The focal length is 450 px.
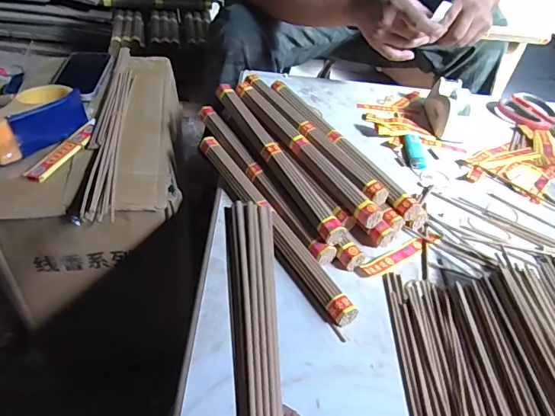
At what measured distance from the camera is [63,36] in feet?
5.146

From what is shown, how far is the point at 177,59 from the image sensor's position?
4.069 ft

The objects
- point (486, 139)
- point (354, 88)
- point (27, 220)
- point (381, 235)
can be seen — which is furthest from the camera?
point (354, 88)

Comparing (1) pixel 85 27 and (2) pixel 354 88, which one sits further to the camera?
(1) pixel 85 27

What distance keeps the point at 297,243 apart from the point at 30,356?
0.618 metres

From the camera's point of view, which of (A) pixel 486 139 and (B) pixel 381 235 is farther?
(A) pixel 486 139

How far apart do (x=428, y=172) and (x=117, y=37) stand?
93.3 centimetres

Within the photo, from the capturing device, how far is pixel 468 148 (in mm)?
702

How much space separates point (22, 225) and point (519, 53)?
158.9 cm

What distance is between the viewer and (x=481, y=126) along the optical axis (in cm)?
75.1

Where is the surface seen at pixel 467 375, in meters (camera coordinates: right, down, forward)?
(0.174, 0.153, 0.410)

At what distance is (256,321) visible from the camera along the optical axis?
0.269m

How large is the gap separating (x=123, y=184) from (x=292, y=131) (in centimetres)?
24.1

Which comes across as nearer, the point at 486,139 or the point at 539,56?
the point at 486,139

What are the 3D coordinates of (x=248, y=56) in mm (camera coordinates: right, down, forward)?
(-56, -296, 875)

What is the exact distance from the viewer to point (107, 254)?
25.60 inches

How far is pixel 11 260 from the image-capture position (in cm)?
62.1

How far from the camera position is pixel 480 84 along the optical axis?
103.4 cm

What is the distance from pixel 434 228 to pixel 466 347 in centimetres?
16.7

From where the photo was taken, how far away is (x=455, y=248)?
21.16 inches

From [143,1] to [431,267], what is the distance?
1199 mm

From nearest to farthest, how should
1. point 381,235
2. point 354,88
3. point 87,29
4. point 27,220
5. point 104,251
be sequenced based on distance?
point 381,235
point 27,220
point 104,251
point 354,88
point 87,29

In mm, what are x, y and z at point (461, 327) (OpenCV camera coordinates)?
(184, 119, 447)
